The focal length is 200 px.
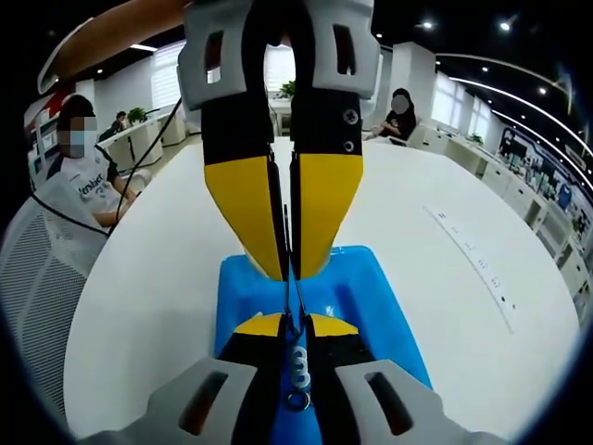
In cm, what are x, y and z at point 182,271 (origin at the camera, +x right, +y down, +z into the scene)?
(-12.9, 4.9, 18.9)

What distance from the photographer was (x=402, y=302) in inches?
6.80

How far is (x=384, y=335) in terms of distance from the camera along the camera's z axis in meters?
0.119

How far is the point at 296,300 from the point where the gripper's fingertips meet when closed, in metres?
0.047

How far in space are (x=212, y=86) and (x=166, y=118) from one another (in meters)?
4.308

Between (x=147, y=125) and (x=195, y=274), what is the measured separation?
136.93 inches

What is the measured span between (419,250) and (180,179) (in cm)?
46.4

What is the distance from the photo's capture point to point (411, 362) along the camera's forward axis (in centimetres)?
8.6

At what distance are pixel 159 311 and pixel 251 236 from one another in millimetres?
165

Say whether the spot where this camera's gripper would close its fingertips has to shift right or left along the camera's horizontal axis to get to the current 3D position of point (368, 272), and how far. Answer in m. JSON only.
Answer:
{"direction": "right", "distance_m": 0.053}

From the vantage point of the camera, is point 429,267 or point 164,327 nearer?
point 164,327

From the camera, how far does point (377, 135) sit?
1.926m

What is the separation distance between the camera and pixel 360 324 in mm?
151

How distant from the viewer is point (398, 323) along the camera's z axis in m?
0.107

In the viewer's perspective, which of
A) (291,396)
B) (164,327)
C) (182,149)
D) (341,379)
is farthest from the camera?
(182,149)

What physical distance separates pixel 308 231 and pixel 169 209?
30.3 cm

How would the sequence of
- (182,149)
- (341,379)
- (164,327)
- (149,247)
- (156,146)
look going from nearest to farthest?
(341,379) < (164,327) < (149,247) < (182,149) < (156,146)

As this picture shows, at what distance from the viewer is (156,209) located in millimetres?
277

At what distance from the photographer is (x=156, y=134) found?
7.994 feet

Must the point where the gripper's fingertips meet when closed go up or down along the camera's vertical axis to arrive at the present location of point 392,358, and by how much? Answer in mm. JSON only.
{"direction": "down", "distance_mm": 31}

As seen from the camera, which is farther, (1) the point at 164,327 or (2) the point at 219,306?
(1) the point at 164,327

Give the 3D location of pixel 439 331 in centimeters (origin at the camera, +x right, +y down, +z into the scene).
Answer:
(14.4, 10.6, 14.1)

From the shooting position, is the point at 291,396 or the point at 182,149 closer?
the point at 291,396

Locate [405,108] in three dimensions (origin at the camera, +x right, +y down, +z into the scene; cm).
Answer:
(115.0, -127.7, 160.8)

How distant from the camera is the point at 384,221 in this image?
0.280 meters

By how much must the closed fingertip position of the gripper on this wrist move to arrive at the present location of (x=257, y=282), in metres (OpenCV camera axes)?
(-0.039, -0.015, 0.033)

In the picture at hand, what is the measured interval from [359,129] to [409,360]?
0.131 meters
